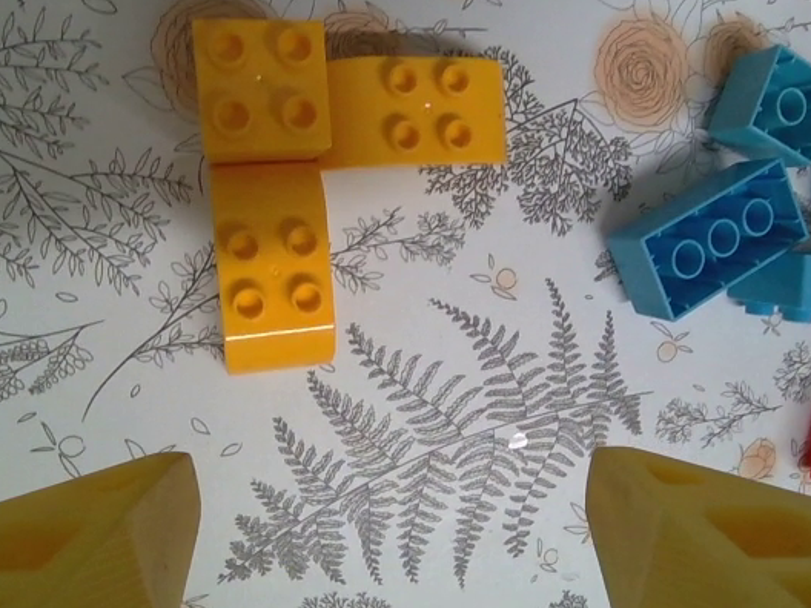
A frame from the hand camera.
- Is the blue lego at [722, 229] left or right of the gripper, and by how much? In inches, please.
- Roughly 4.6 in to the right.
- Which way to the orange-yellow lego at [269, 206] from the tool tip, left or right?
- Confirmed: left.
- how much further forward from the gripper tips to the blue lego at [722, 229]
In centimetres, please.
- Something like 12.2 cm.
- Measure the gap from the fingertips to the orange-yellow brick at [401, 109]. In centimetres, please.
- 11.2 cm, roughly.
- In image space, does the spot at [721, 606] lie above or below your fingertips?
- The spot at [721, 606] appears below the fingertips in the image.
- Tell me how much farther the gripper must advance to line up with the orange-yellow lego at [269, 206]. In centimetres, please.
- Close to 8.8 cm.
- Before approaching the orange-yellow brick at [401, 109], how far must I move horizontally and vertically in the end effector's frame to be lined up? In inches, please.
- It's 0.1 in to the right and 1.4 in up.
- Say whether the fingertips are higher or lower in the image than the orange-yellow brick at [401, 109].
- In the image, the fingertips appear lower than the orange-yellow brick at [401, 109].
